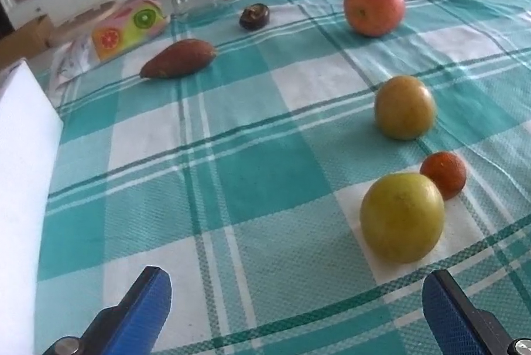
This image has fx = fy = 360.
(1) Would a stick that only spans the distance from the camera to the dark small fruit at pixel (253, 16) be long enough to touch the yellow-orange fruit at pixel (404, 107) from the camera? Answer in JSON.
Solution: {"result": "yes"}
(2) If a card slides sideways across the lens and the dark small fruit at pixel (253, 16) is still visible after the small orange mandarin at pixel (444, 173) is hidden, which side did the card come from, left or right? Answer in JSON.
Solution: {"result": "right"}
(3) Tapping the yellow-orange fruit at pixel (404, 107) on its right edge sends it which way, away from the centre or toward the centre of the image? Answer in JSON.
Solution: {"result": "toward the centre"}
(4) To back away from the yellow-green fruit at pixel (403, 217), should the gripper move toward the left or right side of the image? Answer in JSON.
Solution: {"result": "left"}
(5) If the camera were pointing due north, would the dark small fruit at pixel (253, 16) be east or west of the yellow-orange fruit at pixel (404, 107)? Answer in JSON.
Solution: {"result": "west"}
(6) If the picture were rotated 90 degrees to the left, would the brown oblong fruit at pixel (177, 60) sit above or below the yellow-green fruit at pixel (403, 217)? Answer in JSON.
Solution: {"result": "below"}
